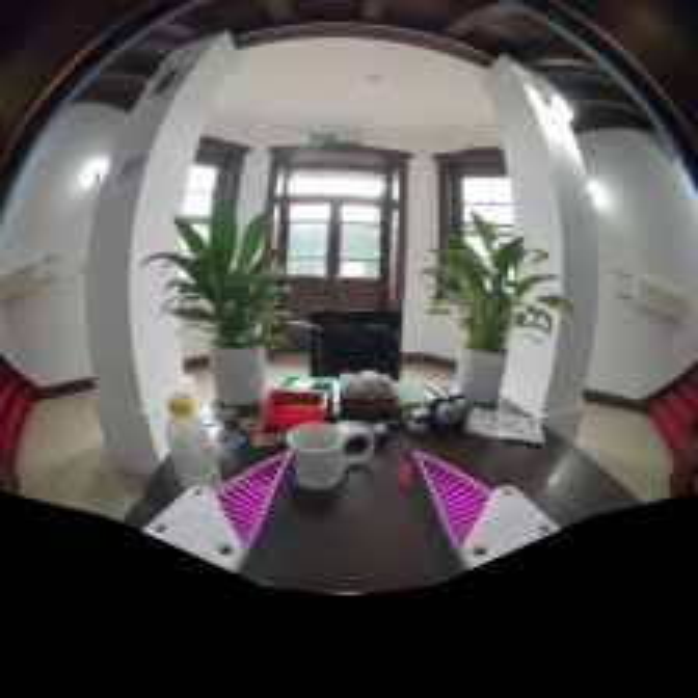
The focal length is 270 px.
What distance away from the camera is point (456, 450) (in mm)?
501

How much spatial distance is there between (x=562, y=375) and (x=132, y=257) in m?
2.21

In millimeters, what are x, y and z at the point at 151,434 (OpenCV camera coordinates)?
(-1003, 438, 1045)

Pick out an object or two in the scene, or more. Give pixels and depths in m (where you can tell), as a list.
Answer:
- white mug [319,459]: 0.371 m
- dark worktop [344,537]: 0.294 m
- dark wooden door [338,244]: 3.599 m
- red box [294,406]
- clear plastic bottle [191,447]

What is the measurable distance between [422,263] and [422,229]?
0.46m

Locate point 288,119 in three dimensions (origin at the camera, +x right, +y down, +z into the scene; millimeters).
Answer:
(-815, -3023, 2558)

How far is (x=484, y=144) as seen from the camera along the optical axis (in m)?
2.42

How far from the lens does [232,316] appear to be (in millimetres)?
623

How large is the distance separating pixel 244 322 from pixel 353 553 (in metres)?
0.57

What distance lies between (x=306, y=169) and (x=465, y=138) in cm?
230.6

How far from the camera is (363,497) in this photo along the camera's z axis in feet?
1.24

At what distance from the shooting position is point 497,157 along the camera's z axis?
2332mm

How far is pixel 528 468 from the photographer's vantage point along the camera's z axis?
40.6 cm

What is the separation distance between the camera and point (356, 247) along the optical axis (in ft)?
11.92

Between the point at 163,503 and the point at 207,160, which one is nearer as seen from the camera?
the point at 163,503

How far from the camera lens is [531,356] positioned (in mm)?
1271

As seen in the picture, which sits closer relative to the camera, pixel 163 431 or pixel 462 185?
pixel 163 431
